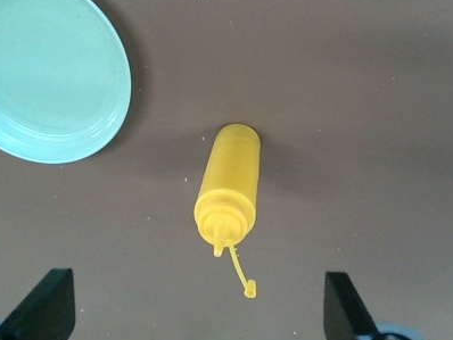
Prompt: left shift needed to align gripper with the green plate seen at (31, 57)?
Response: yes

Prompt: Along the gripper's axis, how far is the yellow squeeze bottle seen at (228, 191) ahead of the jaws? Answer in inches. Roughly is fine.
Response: 7 in

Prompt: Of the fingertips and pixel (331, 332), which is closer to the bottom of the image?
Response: pixel (331, 332)

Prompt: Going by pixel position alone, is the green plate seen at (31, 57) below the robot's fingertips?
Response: no

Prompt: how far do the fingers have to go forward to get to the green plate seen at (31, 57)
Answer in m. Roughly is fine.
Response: 0.30 m

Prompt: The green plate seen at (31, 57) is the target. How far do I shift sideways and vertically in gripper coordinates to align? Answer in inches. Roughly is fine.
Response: left by 8 in and up by 4 in

